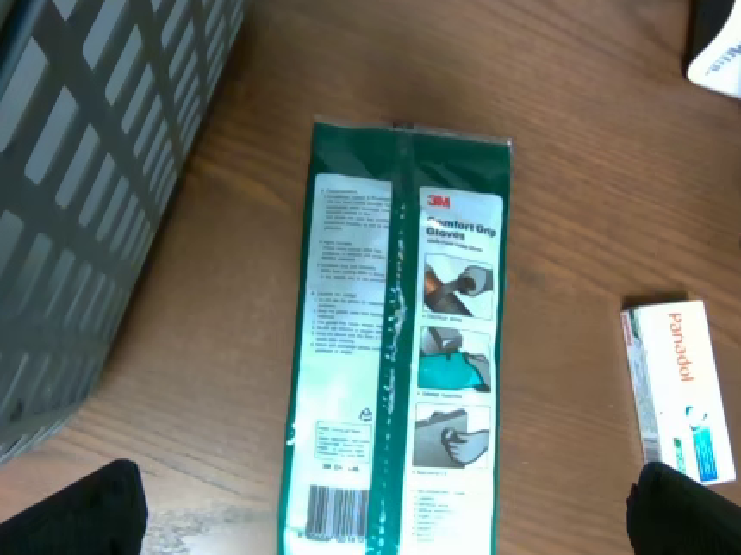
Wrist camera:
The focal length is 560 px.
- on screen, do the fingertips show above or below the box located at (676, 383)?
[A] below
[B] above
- [A]
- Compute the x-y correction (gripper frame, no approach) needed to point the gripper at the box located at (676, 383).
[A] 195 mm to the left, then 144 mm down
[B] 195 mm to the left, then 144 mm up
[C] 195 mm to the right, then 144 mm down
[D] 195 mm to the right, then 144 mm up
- [C]
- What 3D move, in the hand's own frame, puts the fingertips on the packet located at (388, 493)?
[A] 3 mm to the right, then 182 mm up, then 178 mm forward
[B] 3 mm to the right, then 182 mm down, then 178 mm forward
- [B]
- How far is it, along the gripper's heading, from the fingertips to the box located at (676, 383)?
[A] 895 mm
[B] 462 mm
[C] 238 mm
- [C]
